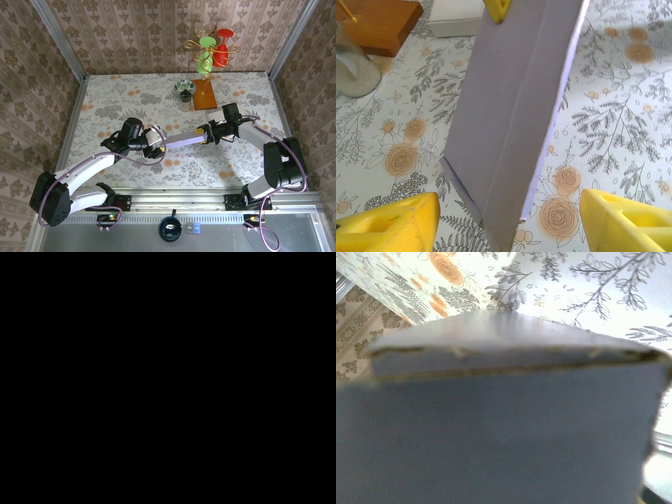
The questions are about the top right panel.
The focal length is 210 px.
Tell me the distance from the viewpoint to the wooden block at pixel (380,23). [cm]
34.5 centimeters
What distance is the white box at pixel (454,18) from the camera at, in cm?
31.5 centimeters
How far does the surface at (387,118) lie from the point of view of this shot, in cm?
27.9 centimeters
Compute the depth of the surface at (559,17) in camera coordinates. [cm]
10.1 centimeters
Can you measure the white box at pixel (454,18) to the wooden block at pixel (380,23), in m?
0.137 meters
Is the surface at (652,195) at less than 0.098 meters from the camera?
No
